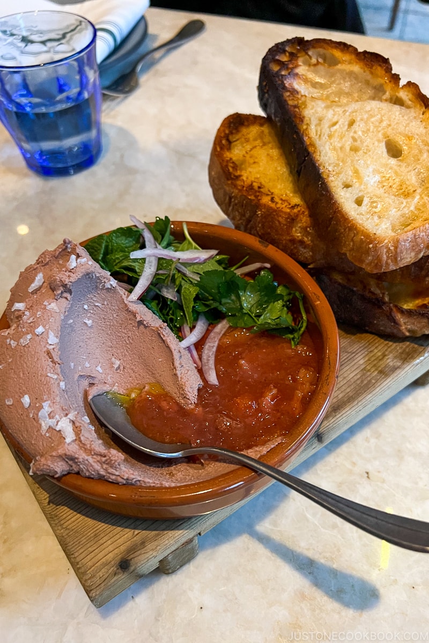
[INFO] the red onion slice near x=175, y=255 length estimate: 4 centimetres.
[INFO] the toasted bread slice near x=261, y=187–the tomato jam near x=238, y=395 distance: 12 centimetres.
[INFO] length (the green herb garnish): 11 centimetres.
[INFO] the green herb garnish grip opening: 4 centimetres.
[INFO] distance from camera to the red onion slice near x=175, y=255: 35 centimetres.
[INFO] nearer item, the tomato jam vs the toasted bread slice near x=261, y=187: The tomato jam.
